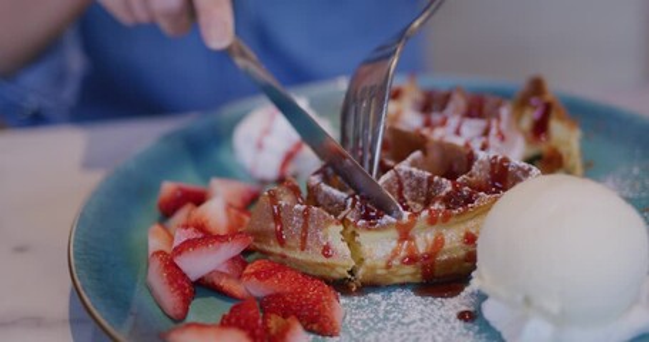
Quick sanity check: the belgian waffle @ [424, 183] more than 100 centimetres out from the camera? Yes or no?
No.

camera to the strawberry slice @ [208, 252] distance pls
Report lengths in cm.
About 51.5 centimetres.

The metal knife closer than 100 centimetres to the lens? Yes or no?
Yes.

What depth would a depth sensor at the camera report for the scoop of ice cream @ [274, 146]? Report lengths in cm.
About 65.2 centimetres.

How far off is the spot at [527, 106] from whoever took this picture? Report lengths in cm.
About 62.8 centimetres.

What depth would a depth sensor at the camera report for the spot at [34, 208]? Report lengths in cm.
About 63.2 centimetres.

